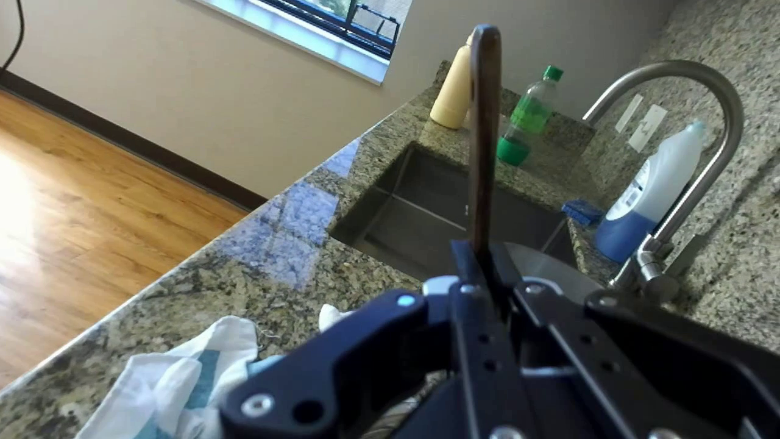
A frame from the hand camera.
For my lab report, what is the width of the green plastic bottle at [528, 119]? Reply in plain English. That'd be about 8.9cm.
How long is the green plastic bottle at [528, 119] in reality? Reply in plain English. About 26.6cm.
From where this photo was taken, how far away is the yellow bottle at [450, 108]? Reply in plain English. Maybe 127.3cm.
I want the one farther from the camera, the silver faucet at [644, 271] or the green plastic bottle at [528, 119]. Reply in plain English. My answer is the green plastic bottle.
